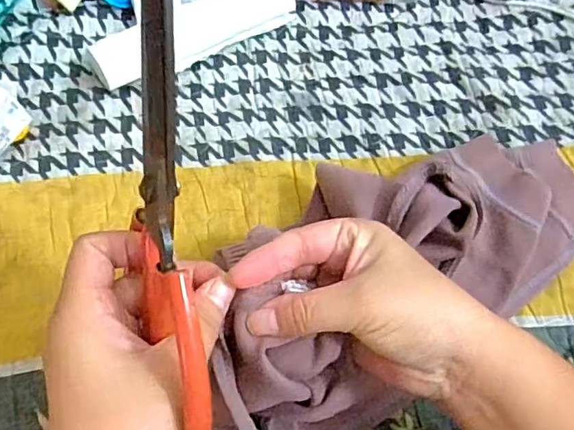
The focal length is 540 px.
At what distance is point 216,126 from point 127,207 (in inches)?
4.01

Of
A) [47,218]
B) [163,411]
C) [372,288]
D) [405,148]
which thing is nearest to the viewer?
[163,411]

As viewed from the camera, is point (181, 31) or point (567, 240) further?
point (181, 31)

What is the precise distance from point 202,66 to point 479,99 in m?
0.247

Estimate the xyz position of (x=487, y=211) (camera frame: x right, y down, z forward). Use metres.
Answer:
(0.152, -0.004, 0.411)

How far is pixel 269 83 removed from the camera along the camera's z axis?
1.573 feet

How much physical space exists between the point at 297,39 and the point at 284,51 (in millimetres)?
20

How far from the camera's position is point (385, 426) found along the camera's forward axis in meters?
0.392

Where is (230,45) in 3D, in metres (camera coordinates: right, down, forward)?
(-0.053, -0.159, 0.492)

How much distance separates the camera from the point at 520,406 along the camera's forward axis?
248 mm

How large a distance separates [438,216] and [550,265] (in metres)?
0.128

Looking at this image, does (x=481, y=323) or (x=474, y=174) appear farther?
(x=474, y=174)

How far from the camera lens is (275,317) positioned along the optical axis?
250mm

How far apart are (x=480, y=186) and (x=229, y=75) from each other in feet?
0.770

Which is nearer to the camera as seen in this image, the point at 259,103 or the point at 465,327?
the point at 465,327

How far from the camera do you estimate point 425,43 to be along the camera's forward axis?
496mm

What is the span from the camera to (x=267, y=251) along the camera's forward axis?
10.09 inches

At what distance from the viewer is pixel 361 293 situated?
0.242m

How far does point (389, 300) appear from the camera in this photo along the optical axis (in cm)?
24.1

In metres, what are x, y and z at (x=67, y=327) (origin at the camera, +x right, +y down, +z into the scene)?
(-0.089, 0.045, 0.217)

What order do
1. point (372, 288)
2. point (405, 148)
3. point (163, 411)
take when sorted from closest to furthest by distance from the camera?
point (163, 411) < point (372, 288) < point (405, 148)

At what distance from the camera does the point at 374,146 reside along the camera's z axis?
451mm

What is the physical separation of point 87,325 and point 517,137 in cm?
37.2
